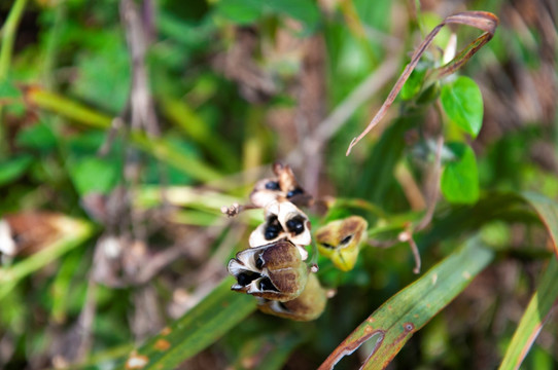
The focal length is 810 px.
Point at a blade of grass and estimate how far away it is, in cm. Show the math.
Pixel: (135, 137)
Opposite edges: (28, 89), (219, 178)
Size in pixels = √((219 − 28)² + (178 − 89)²) = 211 px
Real size ≈ 7.7 cm
Distance from the camera = focal length × real size ÷ size in pixels = 810 × 7.7 ÷ 211 = 29.6 cm
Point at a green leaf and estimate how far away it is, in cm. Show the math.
Pixel: (463, 104)
Opposite edges: (455, 80), (476, 136)
Size in pixels = √((476 − 455)² + (136 − 80)²) = 60 px
Real size ≈ 1.5 cm
Distance from the camera = focal length × real size ÷ size in pixels = 810 × 1.5 ÷ 60 = 20.2 cm
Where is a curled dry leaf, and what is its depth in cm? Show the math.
Pixel: (444, 70)
Opposite edges: (346, 153), (490, 12)
Size in pixels = √((490 − 346)² + (153 − 12)²) = 202 px
Real size ≈ 4.9 cm
Distance from the camera = focal length × real size ÷ size in pixels = 810 × 4.9 ÷ 202 = 19.6 cm
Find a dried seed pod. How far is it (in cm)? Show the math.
Pixel: (270, 271)
Opposite edges: (229, 269), (307, 272)
Size in pixels = √((307 − 229)² + (272 − 269)²) = 78 px
Real size ≈ 1.8 cm
Distance from the camera = focal length × real size ÷ size in pixels = 810 × 1.8 ÷ 78 = 18.7 cm
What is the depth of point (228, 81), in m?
0.356
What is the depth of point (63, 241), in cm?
30.4
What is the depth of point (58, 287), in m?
0.309
